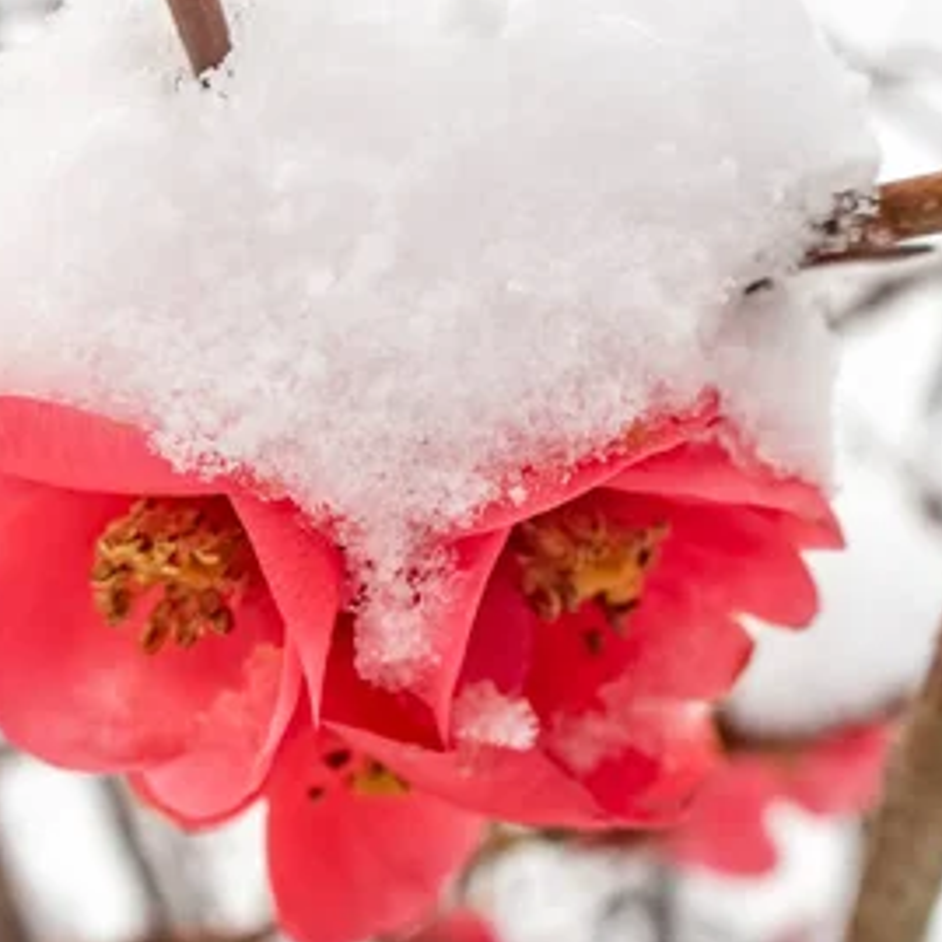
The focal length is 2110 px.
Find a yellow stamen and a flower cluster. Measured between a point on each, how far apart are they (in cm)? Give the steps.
Yellow stamen: at (583, 562), depth ≈ 15.9 cm
Flower cluster: at (278, 653), depth ≈ 16.1 cm
Offset in the image plane ≈ 2.4 cm
Depth offset = 16.1 - 15.9 = 0.2 cm
Total distance = √(offset in the image plane² + depth offset²) = √(2.4² + 0.2²) = 2.4 cm
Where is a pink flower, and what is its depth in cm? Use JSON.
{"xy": [597, 635], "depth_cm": 16.8}
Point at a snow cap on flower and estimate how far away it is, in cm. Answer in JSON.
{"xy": [407, 201], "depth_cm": 14.5}
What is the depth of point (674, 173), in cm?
14.7
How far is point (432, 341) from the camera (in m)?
0.144
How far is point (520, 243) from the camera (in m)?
0.146
